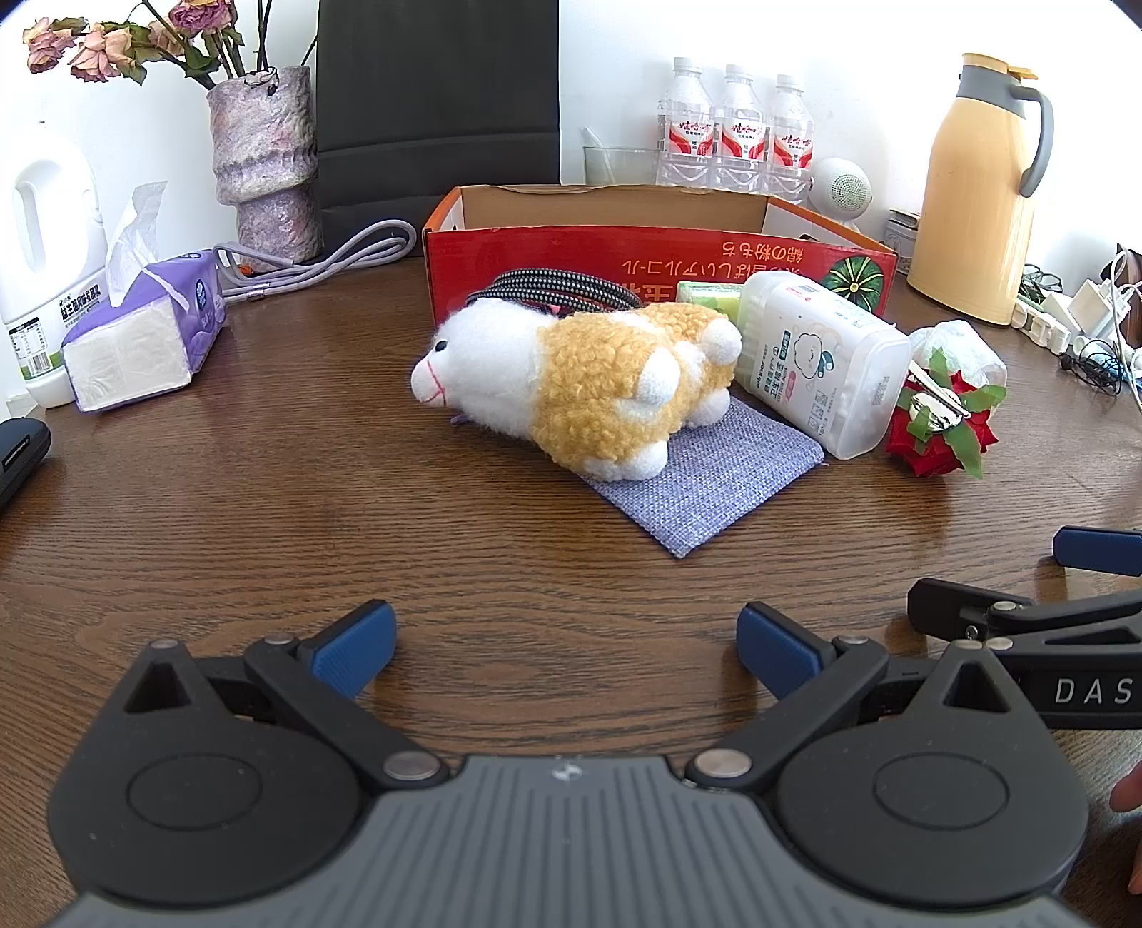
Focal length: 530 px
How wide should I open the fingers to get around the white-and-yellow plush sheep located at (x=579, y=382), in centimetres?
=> Maybe 6.0 centimetres.
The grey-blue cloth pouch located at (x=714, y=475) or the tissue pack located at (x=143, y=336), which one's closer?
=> The grey-blue cloth pouch, by the look of it.
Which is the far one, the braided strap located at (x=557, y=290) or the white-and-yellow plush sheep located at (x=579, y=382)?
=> It's the braided strap.
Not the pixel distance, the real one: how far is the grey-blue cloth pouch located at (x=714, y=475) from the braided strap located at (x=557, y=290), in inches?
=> Around 4.3 inches.
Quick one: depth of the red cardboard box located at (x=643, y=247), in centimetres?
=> 29.7 centimetres.
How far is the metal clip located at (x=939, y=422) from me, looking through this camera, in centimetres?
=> Roughly 20.0 centimetres from the viewpoint.
